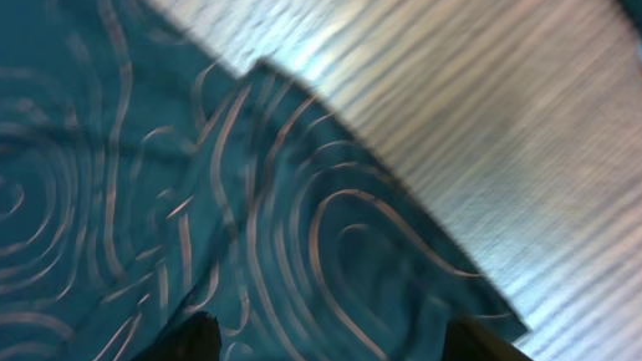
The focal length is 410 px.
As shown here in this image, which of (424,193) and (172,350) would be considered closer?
(172,350)

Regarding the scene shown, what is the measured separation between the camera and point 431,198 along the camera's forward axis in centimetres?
20.3

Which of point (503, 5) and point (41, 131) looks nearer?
point (503, 5)

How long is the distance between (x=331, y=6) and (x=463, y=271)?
5.72 inches

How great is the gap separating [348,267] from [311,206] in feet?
0.126

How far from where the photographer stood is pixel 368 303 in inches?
8.48

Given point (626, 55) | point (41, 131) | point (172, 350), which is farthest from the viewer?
point (41, 131)

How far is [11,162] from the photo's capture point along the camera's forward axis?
217mm

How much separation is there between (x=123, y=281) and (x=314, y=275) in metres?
0.108

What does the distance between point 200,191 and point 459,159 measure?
0.435 ft

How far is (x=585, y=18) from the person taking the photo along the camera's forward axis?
18.0 centimetres

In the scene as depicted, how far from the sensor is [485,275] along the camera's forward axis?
0.208 metres

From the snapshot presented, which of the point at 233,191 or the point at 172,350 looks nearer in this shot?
the point at 172,350

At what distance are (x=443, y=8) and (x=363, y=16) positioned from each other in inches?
1.44

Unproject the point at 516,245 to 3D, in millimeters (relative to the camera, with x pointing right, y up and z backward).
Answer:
(101, -34, -205)

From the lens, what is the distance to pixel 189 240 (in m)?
0.218

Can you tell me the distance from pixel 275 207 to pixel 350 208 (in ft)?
0.127

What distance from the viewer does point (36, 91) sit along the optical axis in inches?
8.18

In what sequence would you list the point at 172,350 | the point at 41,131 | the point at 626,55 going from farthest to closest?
the point at 41,131 → the point at 626,55 → the point at 172,350

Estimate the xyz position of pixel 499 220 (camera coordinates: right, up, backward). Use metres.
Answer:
(0.091, -0.021, -0.203)

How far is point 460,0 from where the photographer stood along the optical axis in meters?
0.183

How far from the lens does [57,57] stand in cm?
20.3

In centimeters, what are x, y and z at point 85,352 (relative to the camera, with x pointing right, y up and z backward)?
(-14.0, -10.2, -23.9)
